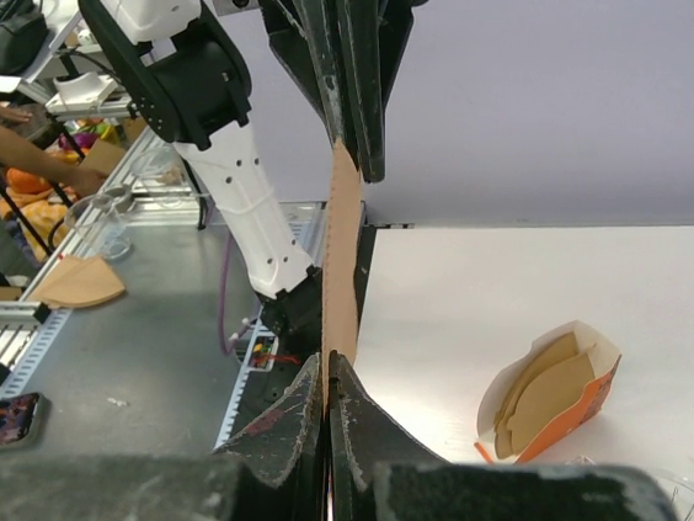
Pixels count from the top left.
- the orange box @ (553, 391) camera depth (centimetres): 50.6
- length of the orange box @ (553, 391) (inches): 7.3
